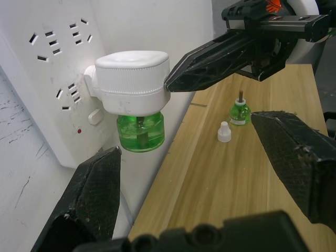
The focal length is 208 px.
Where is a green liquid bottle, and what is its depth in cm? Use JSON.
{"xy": [140, 132], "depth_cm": 16.9}
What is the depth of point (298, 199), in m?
0.07
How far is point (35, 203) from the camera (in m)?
0.19
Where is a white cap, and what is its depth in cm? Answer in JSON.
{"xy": [224, 133], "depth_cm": 41.9}
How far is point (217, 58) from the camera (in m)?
0.14
